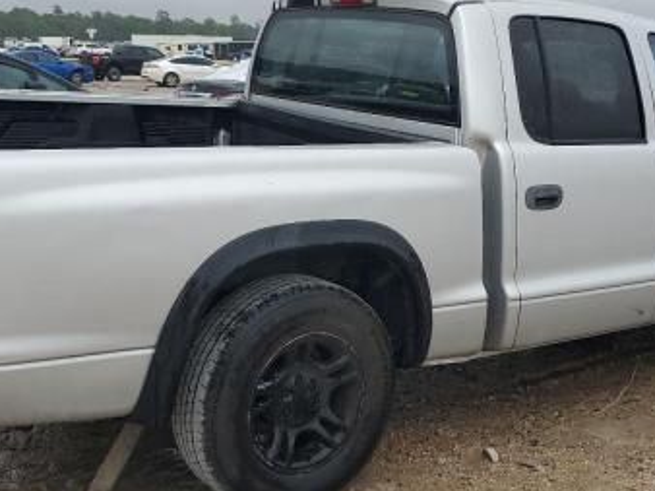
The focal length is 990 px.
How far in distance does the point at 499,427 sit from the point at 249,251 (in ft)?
5.47

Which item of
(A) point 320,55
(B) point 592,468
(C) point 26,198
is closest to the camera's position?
(C) point 26,198

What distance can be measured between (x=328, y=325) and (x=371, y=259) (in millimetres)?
328

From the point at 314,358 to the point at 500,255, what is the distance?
0.81 metres

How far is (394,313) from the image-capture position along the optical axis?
357 cm

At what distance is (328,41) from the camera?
4.41m

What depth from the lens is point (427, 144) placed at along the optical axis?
3545 mm

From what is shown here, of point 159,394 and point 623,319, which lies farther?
point 623,319

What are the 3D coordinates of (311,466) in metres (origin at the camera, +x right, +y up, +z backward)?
(-0.06, -0.74, -3.35)

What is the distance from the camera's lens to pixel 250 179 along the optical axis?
3.05 m

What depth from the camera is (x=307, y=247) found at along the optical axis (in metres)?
3.15

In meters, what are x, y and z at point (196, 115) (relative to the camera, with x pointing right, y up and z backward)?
(-0.65, 0.65, -4.97)

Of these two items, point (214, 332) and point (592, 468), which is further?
point (592, 468)

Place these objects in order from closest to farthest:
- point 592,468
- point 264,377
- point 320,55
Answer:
point 264,377 < point 592,468 < point 320,55

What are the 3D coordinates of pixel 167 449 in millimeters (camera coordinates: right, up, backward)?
(-621, -791, -3876)

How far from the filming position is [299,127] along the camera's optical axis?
14.4 feet

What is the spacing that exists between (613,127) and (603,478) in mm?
1394

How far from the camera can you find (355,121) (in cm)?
416

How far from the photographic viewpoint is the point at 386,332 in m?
3.40

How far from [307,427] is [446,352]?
60cm

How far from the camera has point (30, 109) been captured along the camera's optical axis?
4.51m

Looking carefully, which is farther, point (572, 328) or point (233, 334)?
point (572, 328)

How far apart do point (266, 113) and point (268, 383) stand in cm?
185
